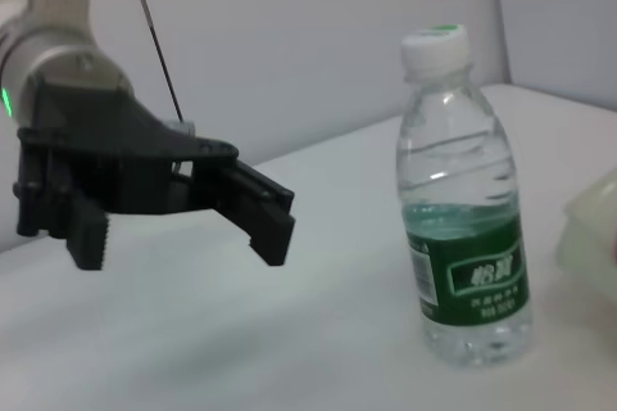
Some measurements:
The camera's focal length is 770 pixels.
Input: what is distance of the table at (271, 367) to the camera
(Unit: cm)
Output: 47.8 cm
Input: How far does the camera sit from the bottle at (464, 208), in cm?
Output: 38.3 cm
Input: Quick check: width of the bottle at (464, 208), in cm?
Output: 5.7 cm
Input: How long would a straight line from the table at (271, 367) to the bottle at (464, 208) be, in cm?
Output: 16.1 cm
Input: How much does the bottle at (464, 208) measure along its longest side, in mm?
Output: 175 mm
